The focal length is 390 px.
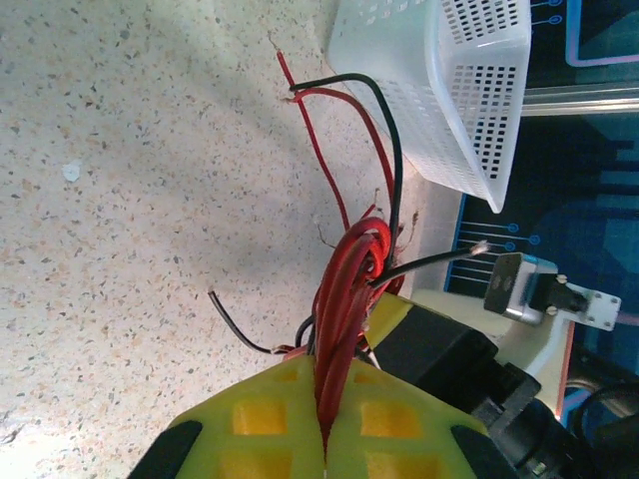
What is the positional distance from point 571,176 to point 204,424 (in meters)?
0.812

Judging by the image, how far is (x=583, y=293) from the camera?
220 millimetres

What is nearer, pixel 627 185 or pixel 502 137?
pixel 502 137

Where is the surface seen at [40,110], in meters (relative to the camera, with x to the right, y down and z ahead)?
(-0.116, -0.054, 0.160)

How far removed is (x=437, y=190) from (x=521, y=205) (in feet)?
0.782

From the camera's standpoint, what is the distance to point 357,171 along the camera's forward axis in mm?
390

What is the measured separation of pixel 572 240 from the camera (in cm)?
67.5

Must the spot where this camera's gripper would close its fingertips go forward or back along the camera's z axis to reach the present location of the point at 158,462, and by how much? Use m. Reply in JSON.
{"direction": "back", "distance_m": 0.040}

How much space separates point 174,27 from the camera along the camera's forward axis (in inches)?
8.07

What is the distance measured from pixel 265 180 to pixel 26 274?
15.5cm

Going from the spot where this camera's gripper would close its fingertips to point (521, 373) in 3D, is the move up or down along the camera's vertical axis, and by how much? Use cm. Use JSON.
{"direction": "down", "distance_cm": 3.7}

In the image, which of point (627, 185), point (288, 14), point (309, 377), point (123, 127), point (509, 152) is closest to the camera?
point (309, 377)

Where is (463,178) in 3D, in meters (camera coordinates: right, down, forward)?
(0.163, -0.069, 0.438)

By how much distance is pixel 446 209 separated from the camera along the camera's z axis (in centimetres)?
65.9

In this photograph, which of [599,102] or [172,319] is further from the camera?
[599,102]

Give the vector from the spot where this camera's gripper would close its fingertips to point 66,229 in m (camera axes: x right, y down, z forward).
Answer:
(-0.116, -0.039, 0.081)

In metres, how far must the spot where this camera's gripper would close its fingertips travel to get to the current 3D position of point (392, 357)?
0.140

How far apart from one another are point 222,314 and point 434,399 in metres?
0.207

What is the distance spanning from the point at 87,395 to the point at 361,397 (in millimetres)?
179

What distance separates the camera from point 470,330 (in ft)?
0.723

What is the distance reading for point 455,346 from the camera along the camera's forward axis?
218 mm

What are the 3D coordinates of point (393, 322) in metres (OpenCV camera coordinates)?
(0.043, 0.049, 0.226)

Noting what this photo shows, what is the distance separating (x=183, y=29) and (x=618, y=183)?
2.435 ft

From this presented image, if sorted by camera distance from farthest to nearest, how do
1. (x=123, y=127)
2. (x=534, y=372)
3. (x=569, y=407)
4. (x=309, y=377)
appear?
(x=569, y=407) → (x=534, y=372) → (x=123, y=127) → (x=309, y=377)

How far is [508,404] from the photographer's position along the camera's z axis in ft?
0.641

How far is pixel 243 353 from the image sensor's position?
0.927 ft

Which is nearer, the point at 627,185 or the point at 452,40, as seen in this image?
the point at 452,40
